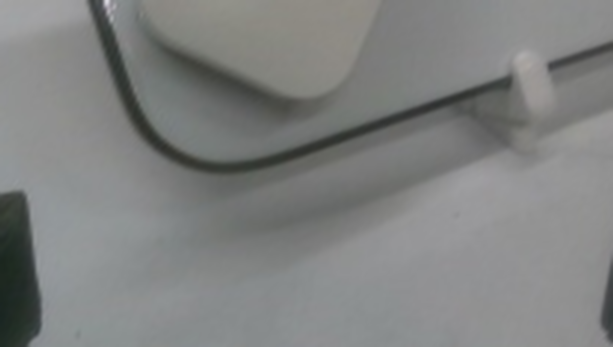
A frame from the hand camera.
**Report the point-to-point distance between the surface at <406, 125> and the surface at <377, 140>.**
About 0.6 inches apart.

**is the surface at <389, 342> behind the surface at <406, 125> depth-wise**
no

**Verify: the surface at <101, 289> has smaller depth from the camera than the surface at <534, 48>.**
yes

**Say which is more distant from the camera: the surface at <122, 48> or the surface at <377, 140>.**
That's the surface at <377, 140>.

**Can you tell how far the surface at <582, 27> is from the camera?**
It's about 9.2 inches away.

